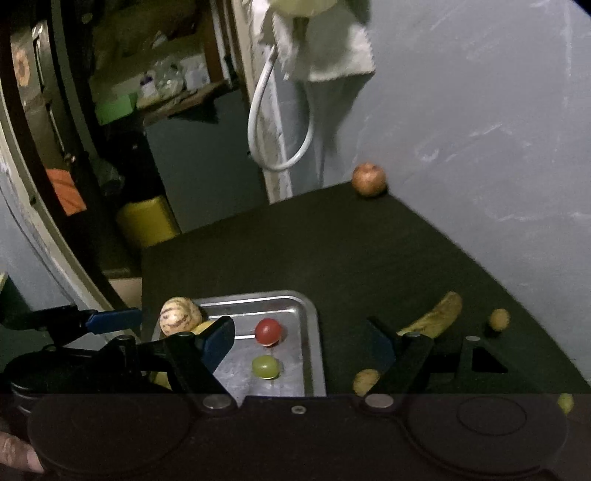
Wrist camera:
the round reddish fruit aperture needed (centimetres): 6.7
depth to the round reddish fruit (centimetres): 47.6
